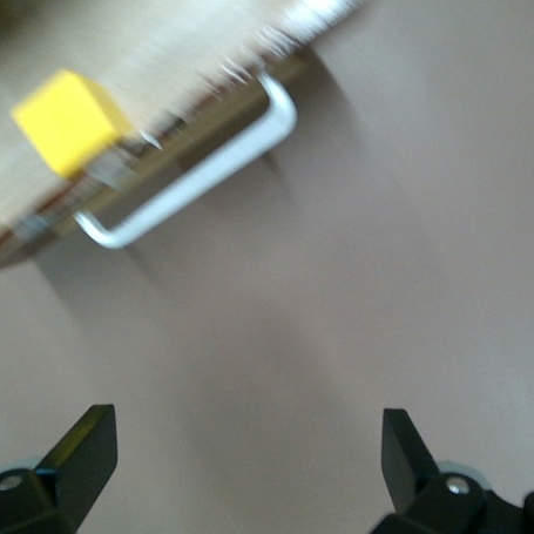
1. Suppose the yellow block at pixel (x=71, y=117) moved straight down the image without any sideways drift. Would it end up in the left half of the frame?
yes
2. With the camera looking straight north, which compass direction, east or west, leads from the white handle at pixel (x=276, y=123) toward the yellow block at pixel (x=71, y=117)?
west
